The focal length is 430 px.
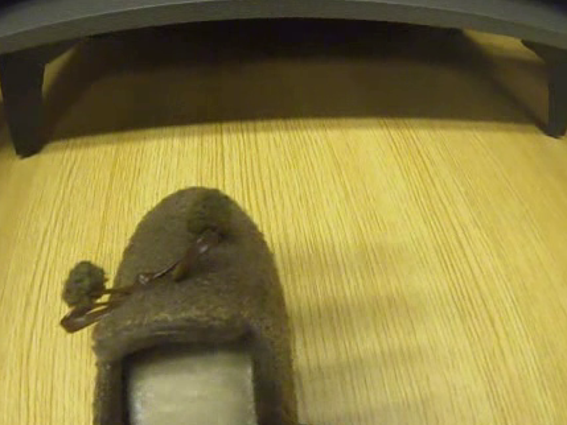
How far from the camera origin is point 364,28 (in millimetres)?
474

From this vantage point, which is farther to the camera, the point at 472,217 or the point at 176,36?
the point at 176,36

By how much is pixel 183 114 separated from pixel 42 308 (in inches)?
8.46

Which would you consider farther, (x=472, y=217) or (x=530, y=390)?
(x=472, y=217)

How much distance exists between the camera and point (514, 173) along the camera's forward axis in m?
0.313

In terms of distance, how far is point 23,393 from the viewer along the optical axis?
190 mm

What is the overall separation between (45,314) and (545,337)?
0.315 metres

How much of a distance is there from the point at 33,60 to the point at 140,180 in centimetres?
14.3

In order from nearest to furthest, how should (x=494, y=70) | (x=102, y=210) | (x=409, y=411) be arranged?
(x=409, y=411)
(x=102, y=210)
(x=494, y=70)

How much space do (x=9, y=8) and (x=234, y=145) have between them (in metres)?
0.224

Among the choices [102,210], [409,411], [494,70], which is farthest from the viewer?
[494,70]

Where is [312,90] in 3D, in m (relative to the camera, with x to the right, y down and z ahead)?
(0.027, -0.129, 0.376)

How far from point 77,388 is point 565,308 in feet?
1.023

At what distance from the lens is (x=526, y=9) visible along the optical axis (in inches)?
10.01

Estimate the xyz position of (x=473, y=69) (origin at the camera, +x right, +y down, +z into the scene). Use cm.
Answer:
(21.5, -19.0, 42.4)

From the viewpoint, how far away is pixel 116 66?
409mm

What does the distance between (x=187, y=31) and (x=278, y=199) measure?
31.7cm

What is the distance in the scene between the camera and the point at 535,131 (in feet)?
1.163

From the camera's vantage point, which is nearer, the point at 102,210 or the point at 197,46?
the point at 102,210

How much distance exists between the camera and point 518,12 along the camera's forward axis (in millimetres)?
246

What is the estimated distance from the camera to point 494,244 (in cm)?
26.7

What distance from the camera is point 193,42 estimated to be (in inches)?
17.29

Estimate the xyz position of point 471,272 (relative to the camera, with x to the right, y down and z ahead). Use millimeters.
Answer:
(122, 42, 252)
